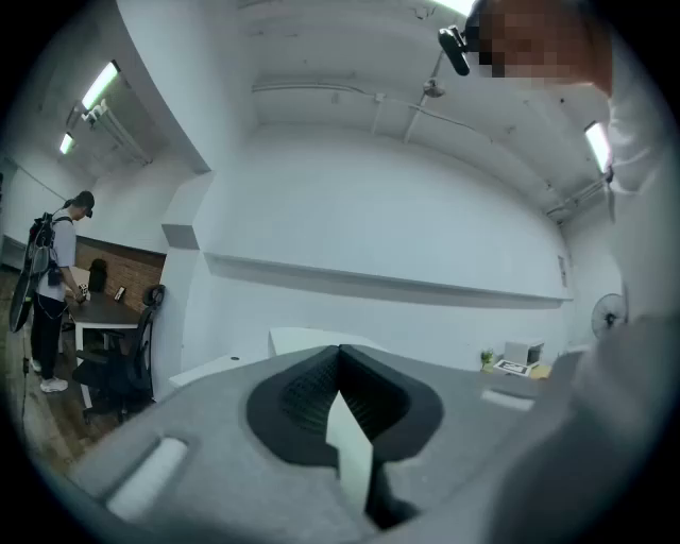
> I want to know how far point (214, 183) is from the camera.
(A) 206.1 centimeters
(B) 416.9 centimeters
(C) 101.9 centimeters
(C)
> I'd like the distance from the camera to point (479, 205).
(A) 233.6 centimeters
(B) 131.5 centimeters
(B)
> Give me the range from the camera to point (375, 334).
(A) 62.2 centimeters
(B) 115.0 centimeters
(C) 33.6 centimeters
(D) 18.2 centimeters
(B)
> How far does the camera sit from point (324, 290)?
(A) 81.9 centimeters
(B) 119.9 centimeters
(B)
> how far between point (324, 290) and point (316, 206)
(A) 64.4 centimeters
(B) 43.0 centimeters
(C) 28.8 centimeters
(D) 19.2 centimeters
(A)
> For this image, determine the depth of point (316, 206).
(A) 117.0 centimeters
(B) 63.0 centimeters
(A)
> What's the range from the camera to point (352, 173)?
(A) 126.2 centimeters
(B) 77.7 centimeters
(A)
